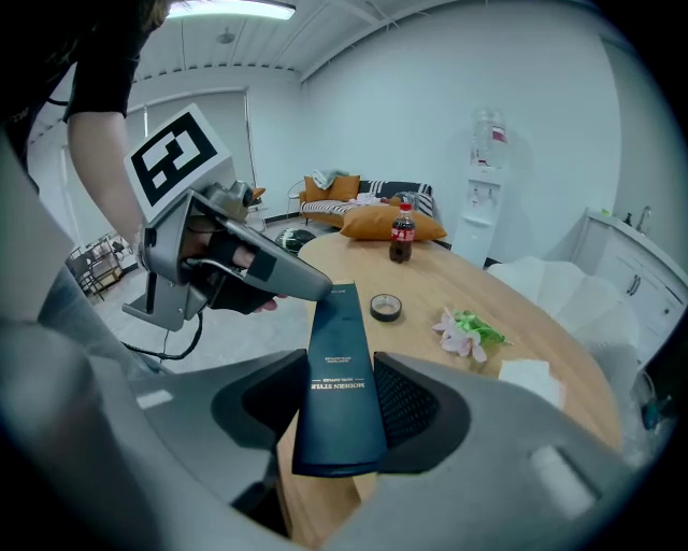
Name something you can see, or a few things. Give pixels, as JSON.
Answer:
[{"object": "dark blue box", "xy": [341, 393]}]

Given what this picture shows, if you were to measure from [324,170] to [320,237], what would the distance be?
1.927m

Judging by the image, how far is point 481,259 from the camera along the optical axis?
3.392 feet

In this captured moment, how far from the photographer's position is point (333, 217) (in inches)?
69.87

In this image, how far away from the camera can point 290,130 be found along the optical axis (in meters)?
2.294

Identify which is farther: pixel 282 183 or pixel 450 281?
pixel 282 183

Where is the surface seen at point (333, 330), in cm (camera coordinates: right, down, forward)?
(-0.5, 4.4, 11.5)

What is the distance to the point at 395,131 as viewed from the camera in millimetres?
1401

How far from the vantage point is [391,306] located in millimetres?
280

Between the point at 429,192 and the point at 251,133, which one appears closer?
the point at 429,192

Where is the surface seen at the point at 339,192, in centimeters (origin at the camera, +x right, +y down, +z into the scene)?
(-2.2, -110.4, 212.0)

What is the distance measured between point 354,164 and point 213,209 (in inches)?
95.75

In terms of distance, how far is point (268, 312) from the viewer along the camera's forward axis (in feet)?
2.965

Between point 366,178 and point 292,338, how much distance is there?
2068mm

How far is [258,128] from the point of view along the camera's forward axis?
79.11 inches

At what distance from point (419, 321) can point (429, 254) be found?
0.971 feet

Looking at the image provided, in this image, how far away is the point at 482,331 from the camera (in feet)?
0.614

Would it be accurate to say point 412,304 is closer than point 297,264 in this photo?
No
